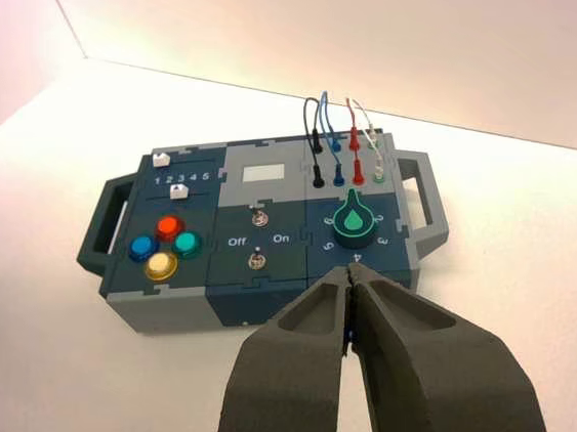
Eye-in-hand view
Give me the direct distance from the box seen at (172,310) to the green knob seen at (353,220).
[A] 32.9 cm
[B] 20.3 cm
[B]

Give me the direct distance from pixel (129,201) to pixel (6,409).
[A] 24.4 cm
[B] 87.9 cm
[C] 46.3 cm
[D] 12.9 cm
[A]

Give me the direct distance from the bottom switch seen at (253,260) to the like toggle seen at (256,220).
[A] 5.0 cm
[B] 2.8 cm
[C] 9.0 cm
[A]

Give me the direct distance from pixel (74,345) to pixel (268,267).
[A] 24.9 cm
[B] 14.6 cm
[A]

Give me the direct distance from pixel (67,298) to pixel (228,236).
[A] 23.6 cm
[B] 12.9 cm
[A]

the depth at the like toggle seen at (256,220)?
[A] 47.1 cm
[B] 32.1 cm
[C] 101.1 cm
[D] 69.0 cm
[A]

